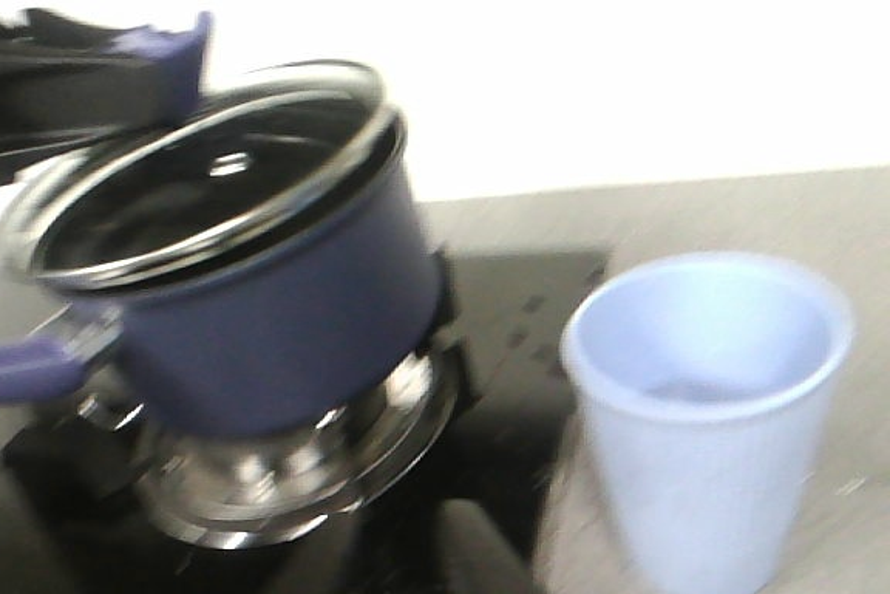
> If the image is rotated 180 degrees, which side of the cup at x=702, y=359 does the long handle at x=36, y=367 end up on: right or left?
Right
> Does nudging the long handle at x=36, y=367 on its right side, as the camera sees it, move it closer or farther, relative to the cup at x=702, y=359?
Farther
